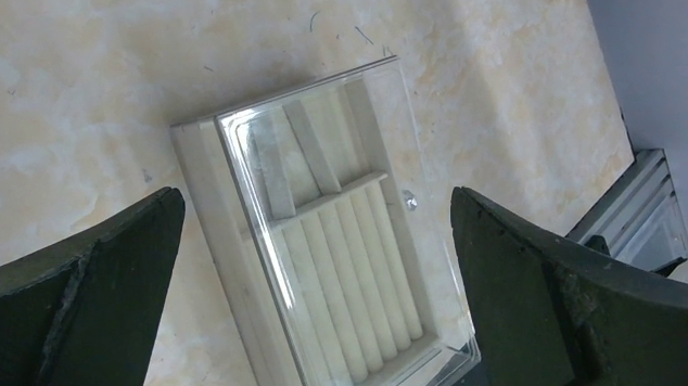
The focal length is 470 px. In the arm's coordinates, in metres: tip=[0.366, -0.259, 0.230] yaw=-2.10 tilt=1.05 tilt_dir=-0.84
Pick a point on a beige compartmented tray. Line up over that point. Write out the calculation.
Beige compartmented tray: pixel (331, 259)
Going straight down, the gripper lands at: (173, 190)
Offset right in the image ≈ 0.103 m
Offset up in the image ≈ -0.049 m
Image right, in the arm's axes = (cos(yaw), sin(yaw)) = (cos(-2.10), sin(-2.10)) = (-0.505, -0.863)
Image up, in the arm's axes = (-sin(yaw), cos(yaw)) = (0.863, -0.505)
Move = offset right * image right + offset up * image up = 0.103 * (-0.505, -0.863) + (-0.049) * (0.863, -0.505) = (-0.094, -0.064) m
Goal = tip + move = (0.366, -0.259) + (-0.094, -0.064) = (0.272, -0.323) m
Length of the move = sqrt((-0.094)^2 + (-0.064)^2) = 0.114 m
Already lined up (within 0.02 m)? 0.114 >= 0.02, so no
